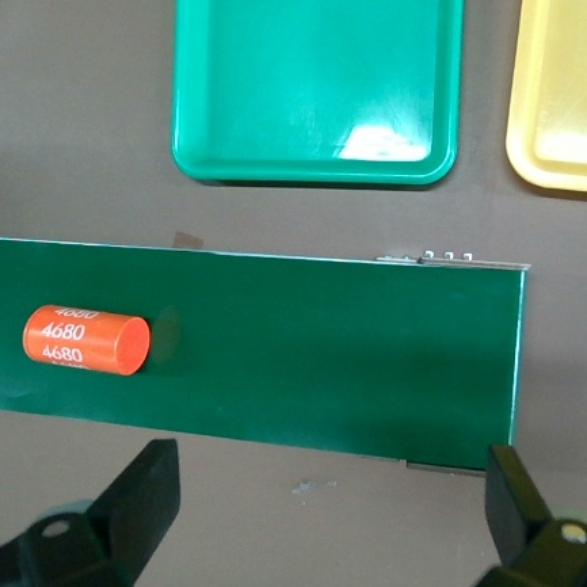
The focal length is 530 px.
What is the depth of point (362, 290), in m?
0.399
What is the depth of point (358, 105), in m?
0.464
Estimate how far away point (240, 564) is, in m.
0.501
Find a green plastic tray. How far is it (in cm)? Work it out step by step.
Pixel: (319, 44)
Edges: (175, 56), (459, 60)
Apparent span = √((459 - 175)² + (60 - 56)²) = 284 px
True span ≈ 25.1 cm
Distance = focal length × true span / apparent span = 530 × 25.1 / 284 = 46.8 cm
